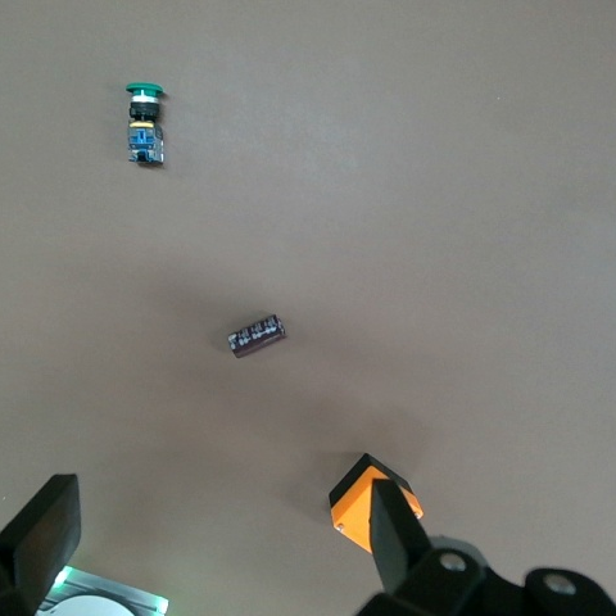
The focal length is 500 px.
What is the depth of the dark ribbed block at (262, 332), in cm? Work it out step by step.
Real size ≈ 6.7 cm
Edge pixels: (229, 348), (283, 323)
Size in the image = √((283 − 229)² + (348 − 323)²) = 60 px
Depth = focal length × real size ÷ size in the image = 500 × 6.7 ÷ 60 = 55.8 cm
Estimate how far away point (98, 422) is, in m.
0.616
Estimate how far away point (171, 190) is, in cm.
55.6
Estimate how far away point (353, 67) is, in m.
0.524
